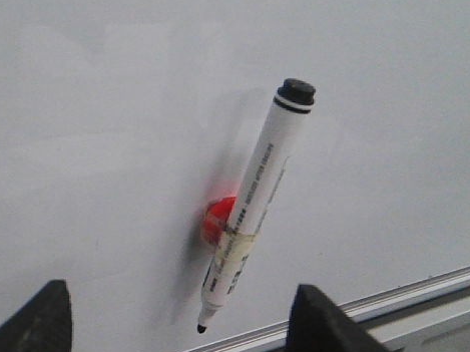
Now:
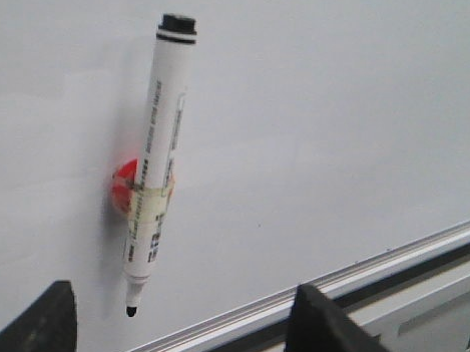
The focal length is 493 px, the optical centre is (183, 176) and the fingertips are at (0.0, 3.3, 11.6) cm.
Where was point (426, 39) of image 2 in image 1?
out of view
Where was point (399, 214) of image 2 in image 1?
[446, 247]
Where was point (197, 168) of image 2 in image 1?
[278, 206]
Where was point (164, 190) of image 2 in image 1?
[255, 236]
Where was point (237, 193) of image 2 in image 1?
[308, 227]
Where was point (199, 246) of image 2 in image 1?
[264, 270]
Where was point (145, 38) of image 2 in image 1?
[260, 91]
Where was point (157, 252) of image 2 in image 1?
[236, 285]
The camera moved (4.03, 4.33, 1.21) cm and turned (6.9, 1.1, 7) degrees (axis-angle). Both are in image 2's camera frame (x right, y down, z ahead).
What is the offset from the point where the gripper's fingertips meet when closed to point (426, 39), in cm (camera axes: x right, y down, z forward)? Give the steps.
Match in image 1: out of view, so can't triangulate
Depth by eye: about 27.9 cm
Right of the camera: about 13.6 cm
Down from the camera: about -7.6 cm
Offset = (right, down, depth) - fingertips = (13.6, -7.6, 27.9) - (0.0, 3.3, 11.6) = (13.6, -10.9, 16.3) cm
Between the fingers? no
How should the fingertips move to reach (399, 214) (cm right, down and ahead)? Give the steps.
Match in image 1: (446, 247)
Lens distortion: small
Without the rotation = (446, 247) rotated by (-6.9, -1.1, -7) degrees = (450, 275)
Disparity in y = 275 - 214 = 61 px
Pixels from centre = 275 - 176 = 99 px
Depth = (focal length * move down - pixels from centre * move ahead) / disparity = (493 * 4.33 - 99 * 1.21) / 61 = (2134.69 - 119.79) / 61 = 2014.9 / 61 = 33.0 cm
Right of the camera: about 14.3 cm
Down from the camera: about 2.5 cm
Offset = (right, down, depth) - fingertips = (14.3, 2.5, 33.0) - (0.0, 3.3, 11.6) = (14.3, -0.8, 21.4) cm
Between the fingers? no
